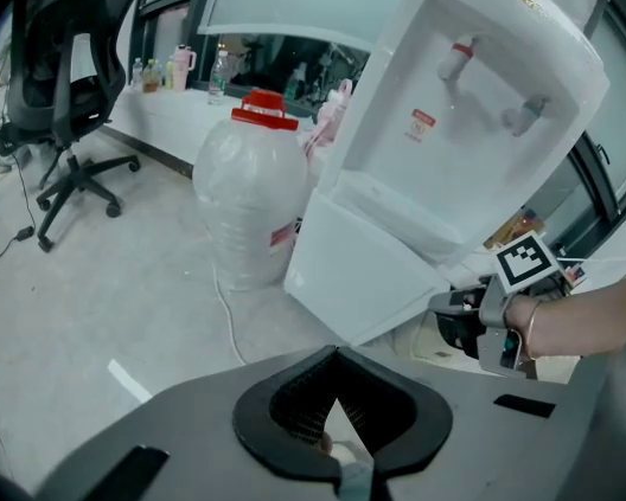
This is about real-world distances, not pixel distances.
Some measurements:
How far is the point at (449, 251) to the point at (298, 200)? -> 33.3 cm
Is the point at (269, 119) less than 50 cm away from where the picture was taken? Write 1 for yes and 0 for no. -> 1
In this image, is the point at (190, 358) over 30 cm away from the camera? Write 1 for yes and 0 for no. -> 1
